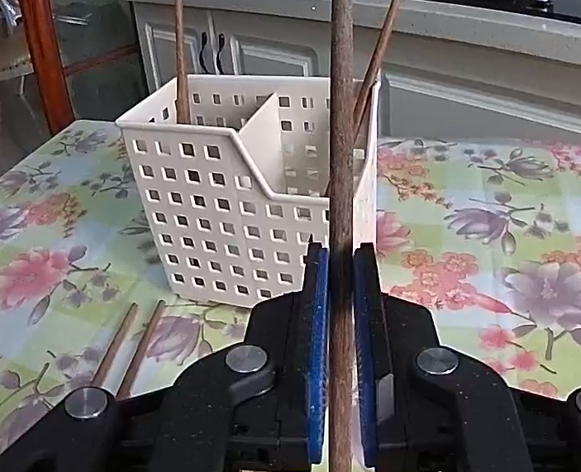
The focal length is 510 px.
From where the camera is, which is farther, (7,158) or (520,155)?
(7,158)

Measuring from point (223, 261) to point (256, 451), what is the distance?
27.4cm

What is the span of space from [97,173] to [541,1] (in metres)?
0.673

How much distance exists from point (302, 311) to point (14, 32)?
3269 mm

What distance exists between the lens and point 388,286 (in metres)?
0.376

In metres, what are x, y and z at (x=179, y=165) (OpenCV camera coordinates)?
(-0.067, -0.041, 0.300)

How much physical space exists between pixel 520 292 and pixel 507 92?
453 millimetres

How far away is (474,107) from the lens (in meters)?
0.736

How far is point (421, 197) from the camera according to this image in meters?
0.462

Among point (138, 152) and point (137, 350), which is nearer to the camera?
point (138, 152)

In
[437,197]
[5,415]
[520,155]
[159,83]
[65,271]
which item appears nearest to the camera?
[5,415]

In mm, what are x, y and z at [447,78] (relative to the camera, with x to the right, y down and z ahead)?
(247, -244, 746)

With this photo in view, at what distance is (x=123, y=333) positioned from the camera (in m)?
0.356

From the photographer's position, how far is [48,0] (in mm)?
1221

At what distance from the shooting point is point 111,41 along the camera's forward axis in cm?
149.7

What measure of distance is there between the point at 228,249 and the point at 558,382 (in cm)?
22.8

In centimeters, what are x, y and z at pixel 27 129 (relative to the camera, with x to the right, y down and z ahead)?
(-152.9, -54.3, 262.5)

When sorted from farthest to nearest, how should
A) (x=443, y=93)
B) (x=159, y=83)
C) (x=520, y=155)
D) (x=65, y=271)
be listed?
1. (x=159, y=83)
2. (x=443, y=93)
3. (x=520, y=155)
4. (x=65, y=271)

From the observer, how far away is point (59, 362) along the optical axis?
337 millimetres

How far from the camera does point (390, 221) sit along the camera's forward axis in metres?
0.438

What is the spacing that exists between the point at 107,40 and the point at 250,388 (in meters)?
1.655

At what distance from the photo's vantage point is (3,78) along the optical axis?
2.222m

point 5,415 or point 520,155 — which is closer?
point 5,415
